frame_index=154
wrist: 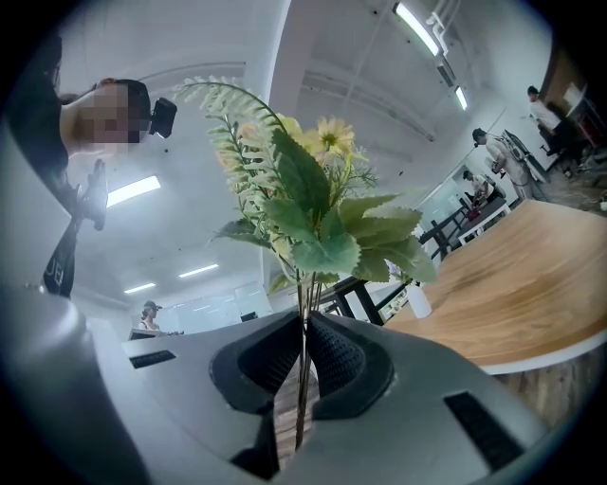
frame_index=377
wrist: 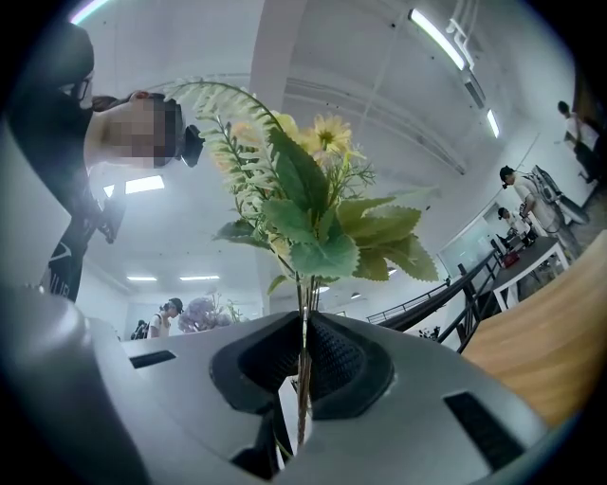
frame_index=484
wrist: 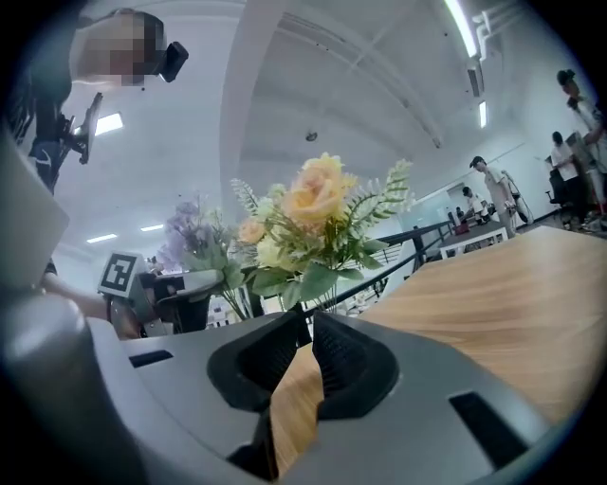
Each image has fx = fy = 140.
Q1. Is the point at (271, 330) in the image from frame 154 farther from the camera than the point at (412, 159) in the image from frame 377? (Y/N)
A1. N

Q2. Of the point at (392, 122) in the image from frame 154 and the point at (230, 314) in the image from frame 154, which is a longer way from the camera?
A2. the point at (230, 314) in the image from frame 154

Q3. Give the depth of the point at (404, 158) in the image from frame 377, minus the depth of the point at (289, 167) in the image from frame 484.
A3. -1.03 m

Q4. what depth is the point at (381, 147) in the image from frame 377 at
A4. ~2.22 m

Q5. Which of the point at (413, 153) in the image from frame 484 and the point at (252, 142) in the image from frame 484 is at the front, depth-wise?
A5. the point at (252, 142) in the image from frame 484

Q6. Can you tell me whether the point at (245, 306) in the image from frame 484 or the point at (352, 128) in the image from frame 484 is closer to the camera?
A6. the point at (245, 306) in the image from frame 484

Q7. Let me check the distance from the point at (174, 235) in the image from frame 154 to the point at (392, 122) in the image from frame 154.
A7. ~6.14 m

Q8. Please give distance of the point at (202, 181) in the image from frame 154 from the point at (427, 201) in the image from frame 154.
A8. ~7.34 m

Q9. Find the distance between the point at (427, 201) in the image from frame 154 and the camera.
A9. ~4.62 m

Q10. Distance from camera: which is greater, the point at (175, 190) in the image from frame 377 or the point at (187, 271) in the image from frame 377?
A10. the point at (187, 271) in the image from frame 377

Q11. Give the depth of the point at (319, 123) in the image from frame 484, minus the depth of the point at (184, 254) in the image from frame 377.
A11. -1.38 m

